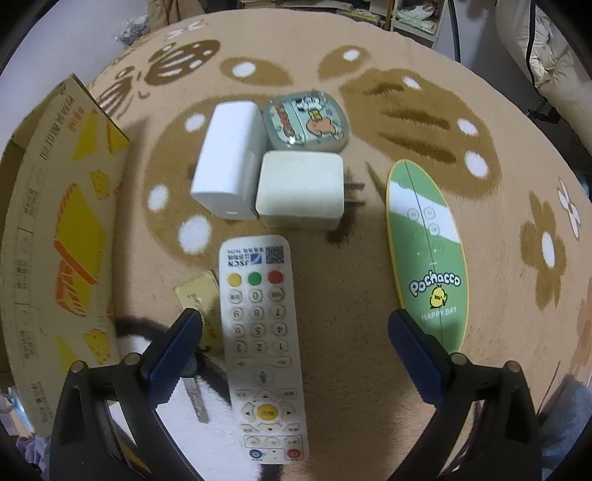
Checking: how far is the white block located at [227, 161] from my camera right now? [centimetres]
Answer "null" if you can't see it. The camera depth at the white block located at [227, 161] is 10.9 cm.
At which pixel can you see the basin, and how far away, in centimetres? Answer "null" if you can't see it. null
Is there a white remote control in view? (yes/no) yes
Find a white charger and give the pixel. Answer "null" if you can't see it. [299, 189]
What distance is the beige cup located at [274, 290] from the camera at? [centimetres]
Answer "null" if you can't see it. null
